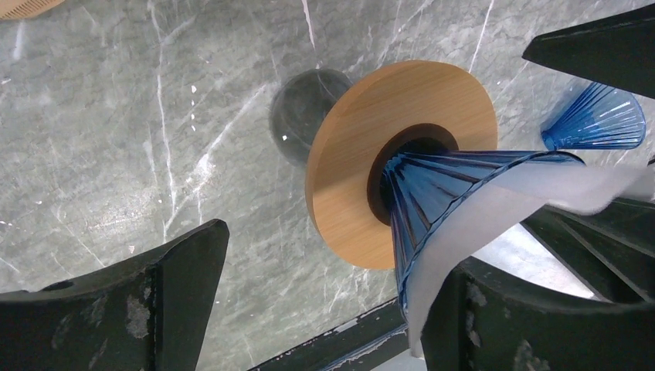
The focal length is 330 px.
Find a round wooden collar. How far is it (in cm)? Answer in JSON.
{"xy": [347, 148], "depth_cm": 15.8}
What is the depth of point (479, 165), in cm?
12.2
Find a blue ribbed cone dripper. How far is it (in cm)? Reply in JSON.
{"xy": [432, 194], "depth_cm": 13.1}
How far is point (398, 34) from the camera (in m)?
0.299
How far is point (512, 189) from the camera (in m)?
0.099
